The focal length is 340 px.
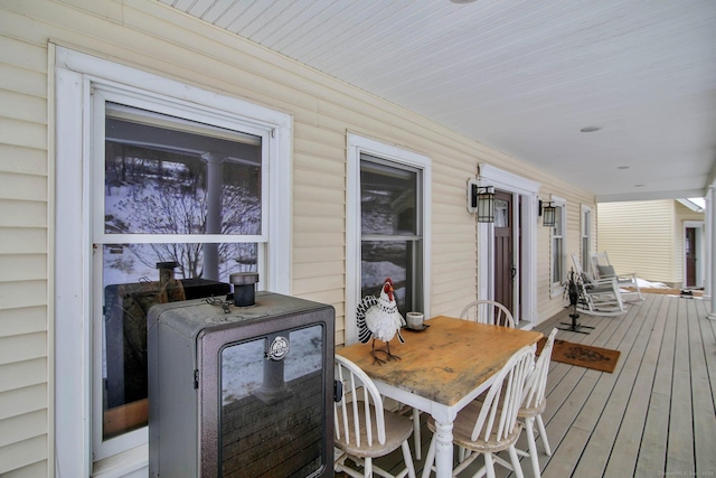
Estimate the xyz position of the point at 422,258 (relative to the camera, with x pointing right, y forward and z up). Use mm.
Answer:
(588, 3143, -174)

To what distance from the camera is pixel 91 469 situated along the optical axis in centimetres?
138

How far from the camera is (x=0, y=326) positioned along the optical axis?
4.00ft

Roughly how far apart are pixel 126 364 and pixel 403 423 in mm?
1422

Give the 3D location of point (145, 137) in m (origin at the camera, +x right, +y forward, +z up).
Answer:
(-0.97, 1.57, 0.47)

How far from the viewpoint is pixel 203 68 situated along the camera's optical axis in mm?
1722

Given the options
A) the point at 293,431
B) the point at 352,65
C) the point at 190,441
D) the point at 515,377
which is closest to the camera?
the point at 190,441

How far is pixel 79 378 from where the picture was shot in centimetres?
134

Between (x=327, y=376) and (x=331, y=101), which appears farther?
(x=331, y=101)

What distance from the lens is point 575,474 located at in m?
2.21

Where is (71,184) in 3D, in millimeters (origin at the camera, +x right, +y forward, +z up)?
(-1107, 1326, 211)

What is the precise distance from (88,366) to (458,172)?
11.1 feet

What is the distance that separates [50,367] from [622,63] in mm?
3314

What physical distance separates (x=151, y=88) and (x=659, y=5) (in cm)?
234

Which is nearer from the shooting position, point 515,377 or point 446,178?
point 515,377

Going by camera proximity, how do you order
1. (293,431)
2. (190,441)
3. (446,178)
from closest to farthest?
(190,441) < (293,431) < (446,178)

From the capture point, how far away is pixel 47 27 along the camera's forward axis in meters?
1.30

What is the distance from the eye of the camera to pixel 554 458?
2.38 meters

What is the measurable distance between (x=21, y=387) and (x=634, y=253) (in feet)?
53.1

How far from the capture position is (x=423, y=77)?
2346 mm

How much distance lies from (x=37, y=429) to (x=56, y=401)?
108 mm

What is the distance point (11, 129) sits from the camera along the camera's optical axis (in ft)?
4.05

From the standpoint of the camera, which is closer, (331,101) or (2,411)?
(2,411)
